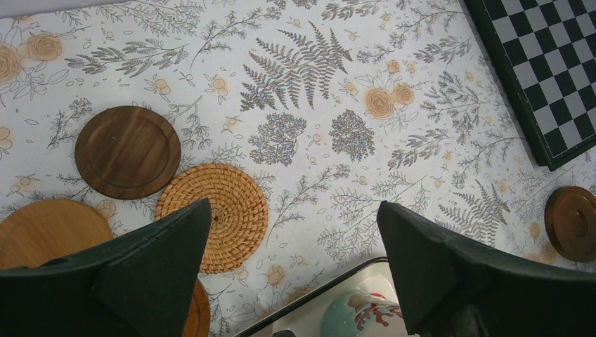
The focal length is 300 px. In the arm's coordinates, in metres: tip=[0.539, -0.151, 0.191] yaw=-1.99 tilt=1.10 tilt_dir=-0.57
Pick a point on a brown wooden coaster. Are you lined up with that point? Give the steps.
Brown wooden coaster: at (127, 149)
Going straight down, the gripper lands at: (249, 222)
Gap right in the image ≈ -0.118 m
Gap up in the image ≈ 0.066 m
Image right, in the arm's axes = (cos(yaw), sin(yaw)) = (cos(-1.99), sin(-1.99)) = (-0.407, -0.913)
Image up, in the arm's axes = (-sin(yaw), cos(yaw)) = (0.913, -0.407)
Move = gap right * image right + gap up * image up = -0.118 * (-0.407, -0.913) + 0.066 * (0.913, -0.407) = (0.108, 0.081) m
Target = tip + move = (0.539, -0.151) + (0.108, 0.081) = (0.647, -0.070) m
Length of the move = sqrt(0.108^2 + 0.081^2) = 0.135 m
Lined up (within 0.02 m)? 0.135 >= 0.02, so no
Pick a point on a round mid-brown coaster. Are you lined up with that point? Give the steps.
Round mid-brown coaster: at (216, 182)
Going straight down, the gripper lands at: (249, 222)
Gap right in the image ≈ -0.035 m
Gap up in the image ≈ 0.039 m
Image right, in the arm's axes = (cos(yaw), sin(yaw)) = (cos(-1.99), sin(-1.99)) = (-0.407, -0.913)
Image up, in the arm's axes = (-sin(yaw), cos(yaw)) = (0.913, -0.407)
Move = gap right * image right + gap up * image up = -0.035 * (-0.407, -0.913) + 0.039 * (0.913, -0.407) = (0.050, 0.016) m
Target = tip + move = (0.539, -0.151) + (0.050, 0.016) = (0.589, -0.135) m
Length of the move = sqrt(0.050^2 + 0.016^2) = 0.052 m
Lined up (within 0.02 m)? 0.052 >= 0.02, so no
